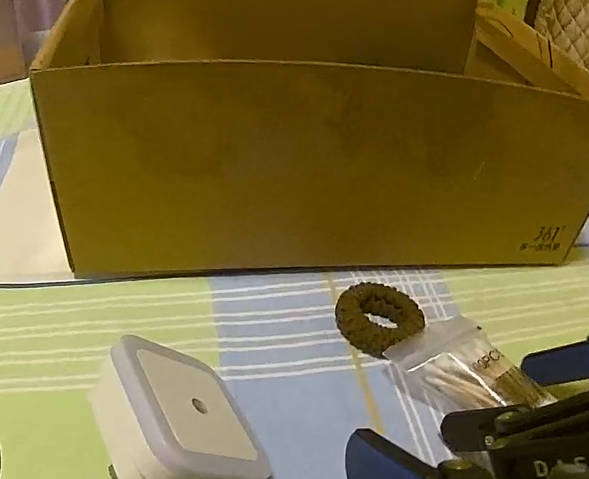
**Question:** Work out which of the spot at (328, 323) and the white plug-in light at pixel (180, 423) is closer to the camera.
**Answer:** the white plug-in light at pixel (180, 423)

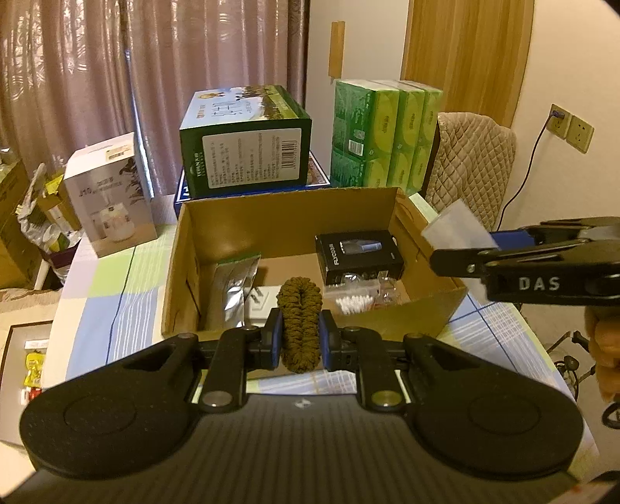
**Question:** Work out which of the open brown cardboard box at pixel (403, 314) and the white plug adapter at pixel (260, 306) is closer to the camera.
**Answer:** the open brown cardboard box

